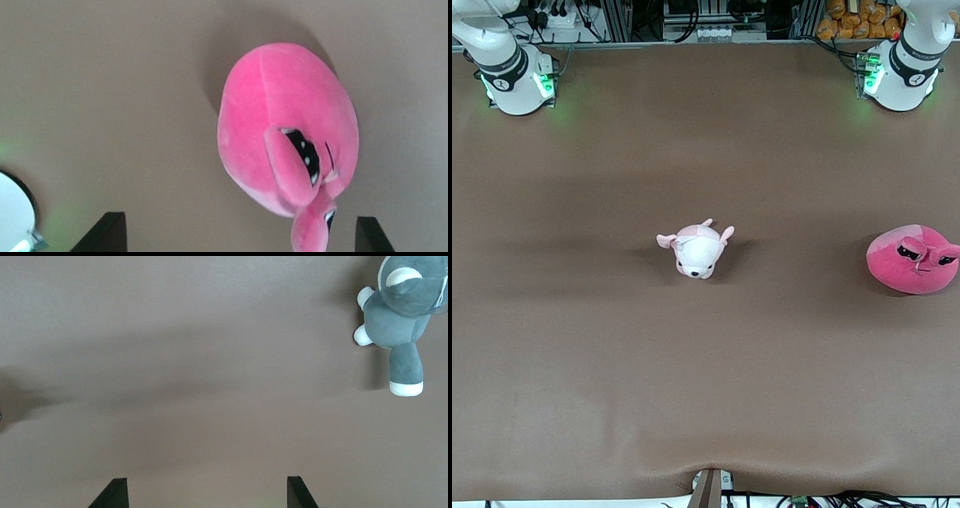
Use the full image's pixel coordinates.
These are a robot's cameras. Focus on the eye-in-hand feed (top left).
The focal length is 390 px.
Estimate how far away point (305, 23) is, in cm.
44.3
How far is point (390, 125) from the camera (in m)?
0.470
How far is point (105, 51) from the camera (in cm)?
49.8
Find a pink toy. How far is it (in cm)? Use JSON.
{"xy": [283, 124], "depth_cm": 33.7}
